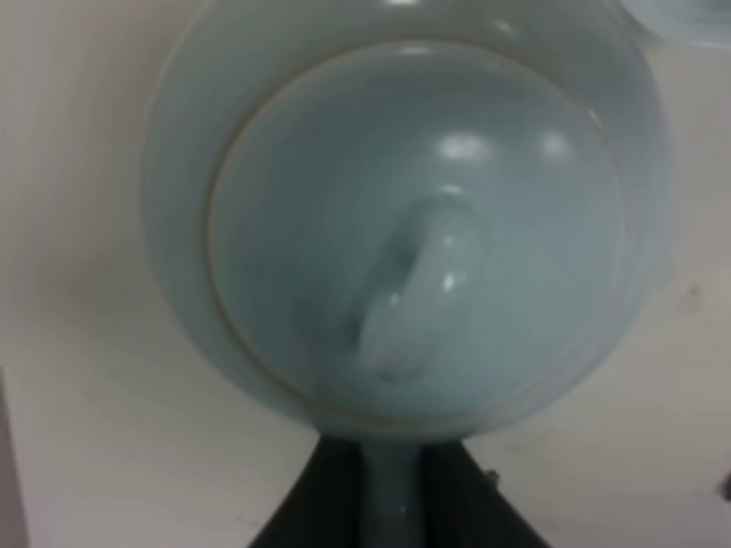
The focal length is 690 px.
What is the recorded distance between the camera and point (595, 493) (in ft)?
0.722

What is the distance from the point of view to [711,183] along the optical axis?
0.622ft

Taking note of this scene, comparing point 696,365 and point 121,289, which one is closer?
point 696,365

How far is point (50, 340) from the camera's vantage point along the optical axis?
0.269 m

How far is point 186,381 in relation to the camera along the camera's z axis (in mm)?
249

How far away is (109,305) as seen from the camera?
0.258 metres

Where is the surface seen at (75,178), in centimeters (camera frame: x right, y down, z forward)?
(-10.3, -3.3, 25.2)

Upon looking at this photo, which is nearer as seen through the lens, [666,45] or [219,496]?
[666,45]

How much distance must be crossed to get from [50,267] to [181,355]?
0.208 ft

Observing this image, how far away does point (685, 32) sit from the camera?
0.505 ft

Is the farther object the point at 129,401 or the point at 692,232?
the point at 129,401

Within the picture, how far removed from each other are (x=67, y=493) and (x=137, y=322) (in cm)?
7.9

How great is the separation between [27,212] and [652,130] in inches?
8.47

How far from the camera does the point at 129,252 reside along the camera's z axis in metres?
0.252

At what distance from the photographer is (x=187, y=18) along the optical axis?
0.725 feet

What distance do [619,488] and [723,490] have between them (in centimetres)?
2.9

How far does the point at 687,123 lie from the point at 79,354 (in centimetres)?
22.0

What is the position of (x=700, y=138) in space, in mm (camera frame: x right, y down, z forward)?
(90, -36, 188)

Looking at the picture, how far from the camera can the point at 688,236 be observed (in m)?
0.194

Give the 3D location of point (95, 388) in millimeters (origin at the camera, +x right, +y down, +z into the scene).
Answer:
(-101, 44, 263)
